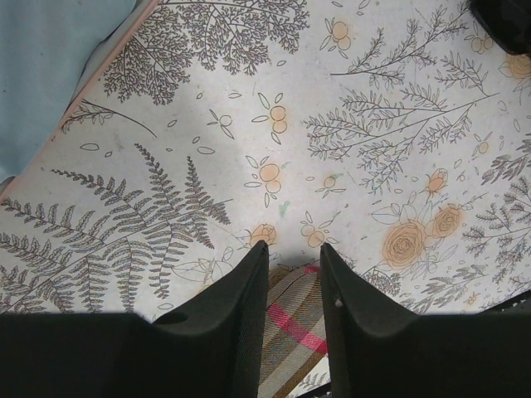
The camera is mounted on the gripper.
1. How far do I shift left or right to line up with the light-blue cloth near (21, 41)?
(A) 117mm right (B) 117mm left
(B) 117mm left
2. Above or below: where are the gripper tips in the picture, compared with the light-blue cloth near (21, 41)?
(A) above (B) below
(B) below
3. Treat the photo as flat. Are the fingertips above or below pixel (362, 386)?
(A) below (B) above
(B) above
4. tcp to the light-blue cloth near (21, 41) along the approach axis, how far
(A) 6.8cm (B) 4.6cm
(A) 6.8cm
